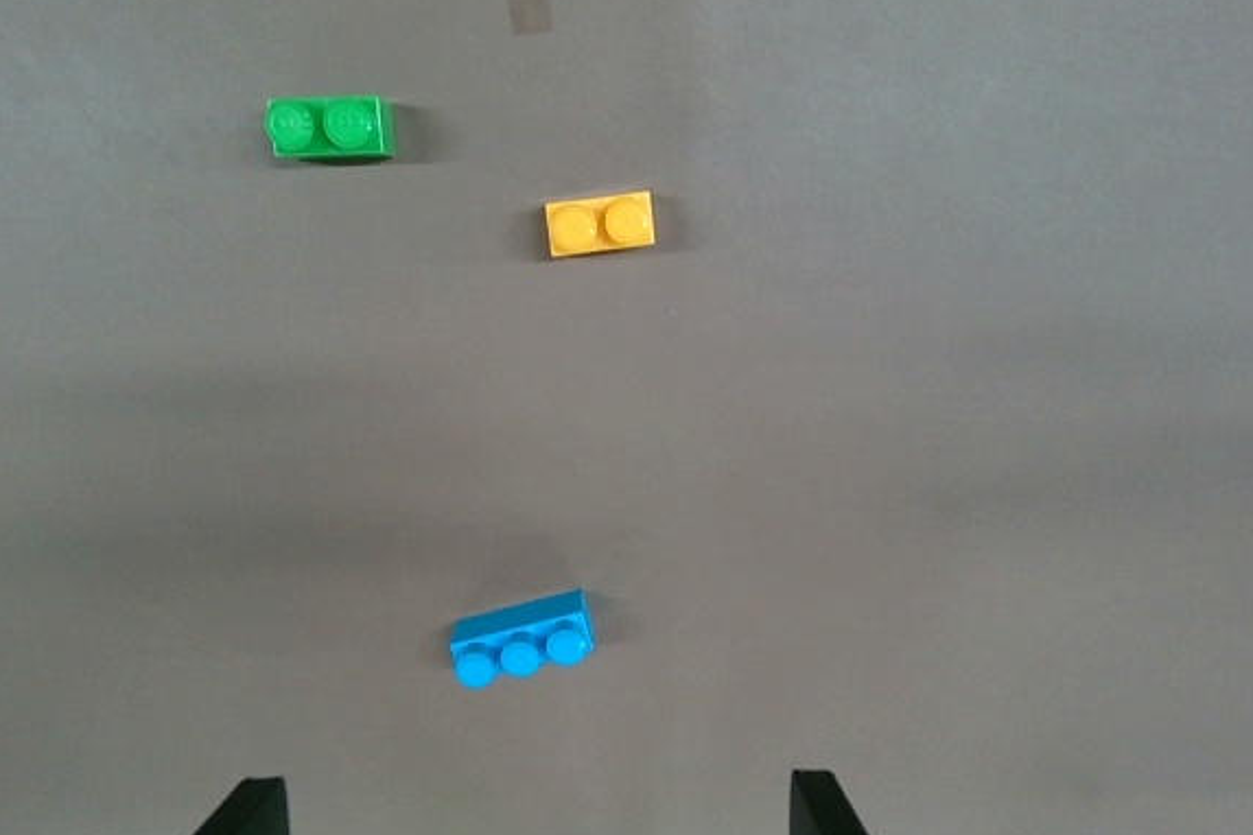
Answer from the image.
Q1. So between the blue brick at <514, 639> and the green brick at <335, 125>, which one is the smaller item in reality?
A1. the green brick

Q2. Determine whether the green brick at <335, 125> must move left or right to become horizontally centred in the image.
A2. right

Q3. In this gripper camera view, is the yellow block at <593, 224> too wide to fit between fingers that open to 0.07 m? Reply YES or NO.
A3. NO

